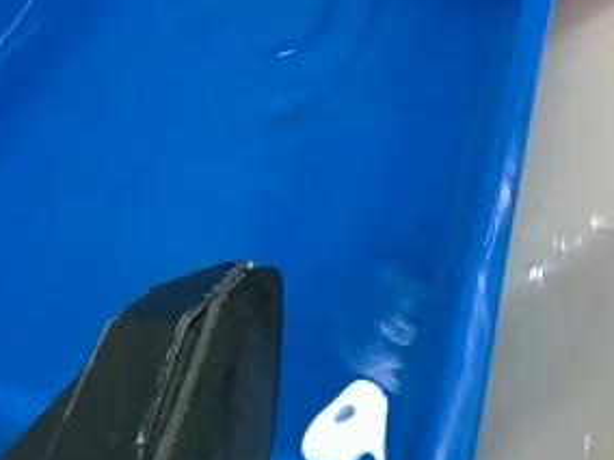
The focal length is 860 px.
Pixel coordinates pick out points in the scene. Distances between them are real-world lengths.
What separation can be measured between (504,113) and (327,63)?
0.100 metres

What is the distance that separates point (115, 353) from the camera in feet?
0.232

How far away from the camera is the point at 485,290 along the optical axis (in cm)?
18.3

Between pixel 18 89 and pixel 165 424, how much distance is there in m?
0.242

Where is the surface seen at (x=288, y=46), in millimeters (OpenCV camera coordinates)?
(-6, -64, 302)

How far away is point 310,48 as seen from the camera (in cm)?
30.1

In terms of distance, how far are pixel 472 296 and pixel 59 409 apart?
0.417 ft

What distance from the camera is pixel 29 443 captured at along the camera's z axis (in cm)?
6.4

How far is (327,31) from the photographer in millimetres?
305

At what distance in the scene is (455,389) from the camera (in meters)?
0.170

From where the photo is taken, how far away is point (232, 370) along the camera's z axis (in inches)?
2.83

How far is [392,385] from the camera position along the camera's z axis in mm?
223

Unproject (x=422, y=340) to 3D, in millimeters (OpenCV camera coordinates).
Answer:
(32, 31, 231)

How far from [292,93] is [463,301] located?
0.424ft

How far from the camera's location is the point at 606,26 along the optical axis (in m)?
0.333

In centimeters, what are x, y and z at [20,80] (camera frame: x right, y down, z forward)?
(-9.0, -4.7, 28.6)
